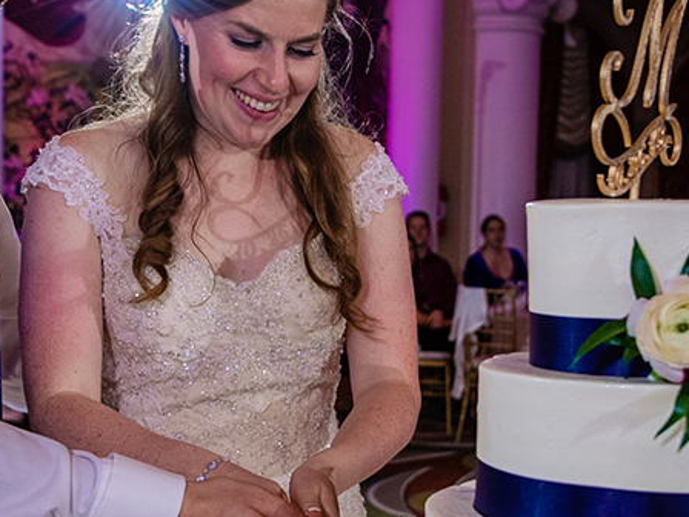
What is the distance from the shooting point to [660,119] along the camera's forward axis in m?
1.56

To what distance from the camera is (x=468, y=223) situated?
11.4 meters

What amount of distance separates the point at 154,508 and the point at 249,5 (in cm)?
76

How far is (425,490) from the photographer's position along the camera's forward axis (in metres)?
6.59

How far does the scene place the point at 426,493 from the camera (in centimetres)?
651

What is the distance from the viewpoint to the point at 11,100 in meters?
7.19

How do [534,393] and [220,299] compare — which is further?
[220,299]

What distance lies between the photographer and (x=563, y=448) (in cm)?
122

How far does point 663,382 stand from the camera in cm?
120

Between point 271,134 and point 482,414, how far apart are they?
26.1 inches

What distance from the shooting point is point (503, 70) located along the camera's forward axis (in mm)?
11111

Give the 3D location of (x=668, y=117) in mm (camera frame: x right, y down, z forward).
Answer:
(422, -184, 1555)

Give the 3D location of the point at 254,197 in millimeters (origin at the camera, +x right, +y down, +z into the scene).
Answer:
(-150, -100, 1900)

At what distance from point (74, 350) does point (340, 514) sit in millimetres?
479

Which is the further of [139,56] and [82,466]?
[139,56]

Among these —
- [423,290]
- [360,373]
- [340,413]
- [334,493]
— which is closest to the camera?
[334,493]

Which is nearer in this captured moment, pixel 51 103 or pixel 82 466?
pixel 82 466

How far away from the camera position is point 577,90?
43.6ft

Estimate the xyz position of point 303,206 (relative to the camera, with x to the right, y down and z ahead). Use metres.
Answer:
(-0.07, -0.08, 1.90)

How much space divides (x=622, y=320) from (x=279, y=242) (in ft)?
2.49

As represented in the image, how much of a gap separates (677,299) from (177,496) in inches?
23.1

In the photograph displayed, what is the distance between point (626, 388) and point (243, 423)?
76cm

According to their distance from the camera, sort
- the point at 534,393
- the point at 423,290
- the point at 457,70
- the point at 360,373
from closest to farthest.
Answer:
the point at 534,393 → the point at 360,373 → the point at 423,290 → the point at 457,70
